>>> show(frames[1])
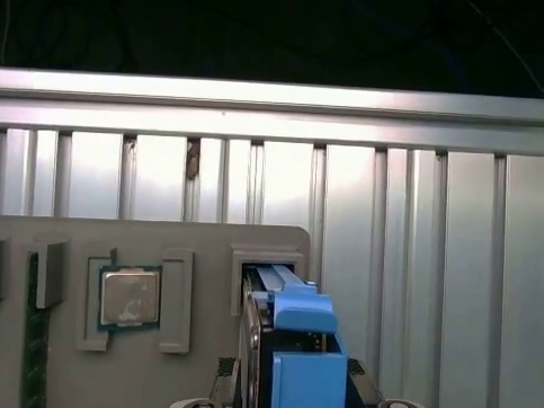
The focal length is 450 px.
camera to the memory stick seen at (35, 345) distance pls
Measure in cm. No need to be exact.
25 centimeters
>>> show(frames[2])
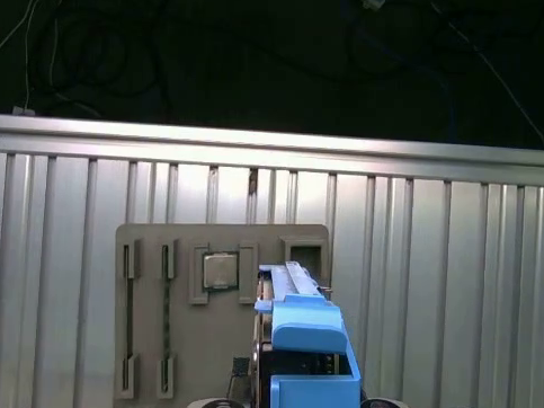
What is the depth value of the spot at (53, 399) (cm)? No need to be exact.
43 centimeters
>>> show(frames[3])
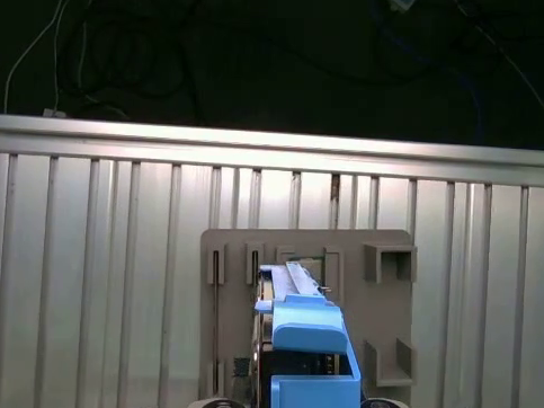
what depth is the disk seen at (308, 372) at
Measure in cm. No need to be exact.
12 centimeters
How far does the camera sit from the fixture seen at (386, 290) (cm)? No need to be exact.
44 centimeters
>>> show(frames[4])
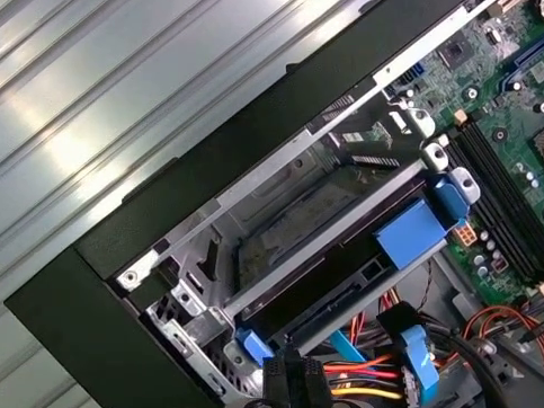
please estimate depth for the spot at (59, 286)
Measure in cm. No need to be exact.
17 centimeters
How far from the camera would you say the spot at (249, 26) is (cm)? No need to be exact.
33 centimeters
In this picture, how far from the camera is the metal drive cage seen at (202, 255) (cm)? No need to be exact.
23 centimeters
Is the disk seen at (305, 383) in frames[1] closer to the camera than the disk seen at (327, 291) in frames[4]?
yes
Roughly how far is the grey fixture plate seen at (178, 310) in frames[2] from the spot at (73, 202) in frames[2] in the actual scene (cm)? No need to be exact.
15 centimeters
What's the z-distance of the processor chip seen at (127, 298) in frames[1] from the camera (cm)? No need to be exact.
26 centimeters
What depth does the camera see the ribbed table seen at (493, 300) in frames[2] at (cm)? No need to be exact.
46 centimeters
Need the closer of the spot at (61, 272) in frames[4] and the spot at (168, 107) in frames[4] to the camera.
the spot at (61, 272) in frames[4]
